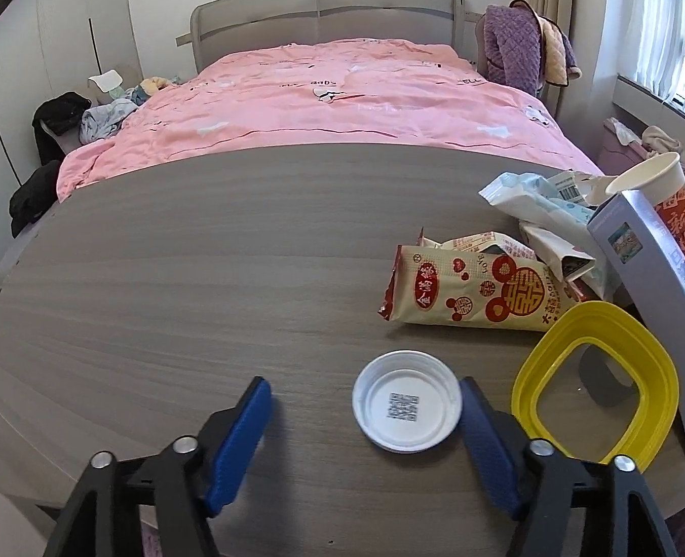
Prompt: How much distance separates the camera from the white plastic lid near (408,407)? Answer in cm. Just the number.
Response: 11.1

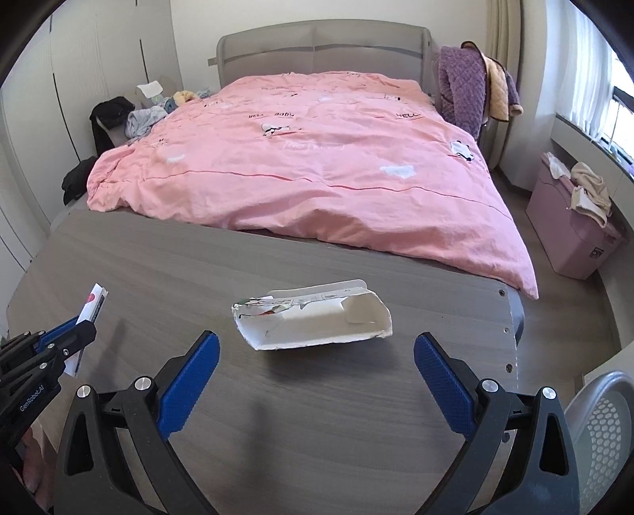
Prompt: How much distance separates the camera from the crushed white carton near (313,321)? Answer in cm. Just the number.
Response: 12.9

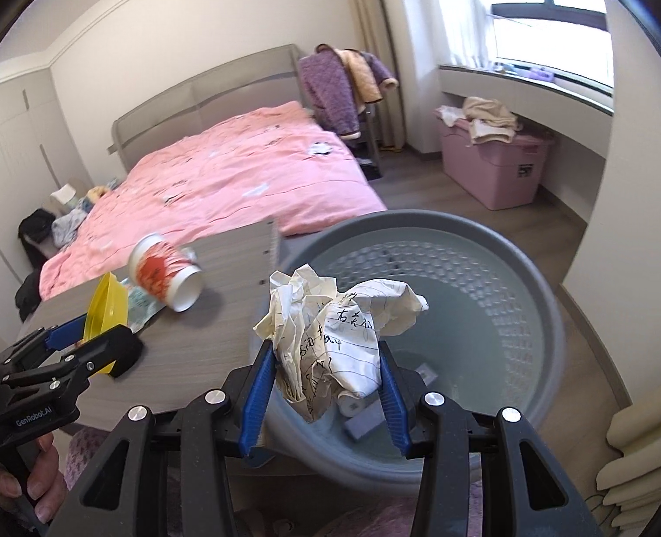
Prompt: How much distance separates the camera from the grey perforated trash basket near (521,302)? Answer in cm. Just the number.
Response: 20.7

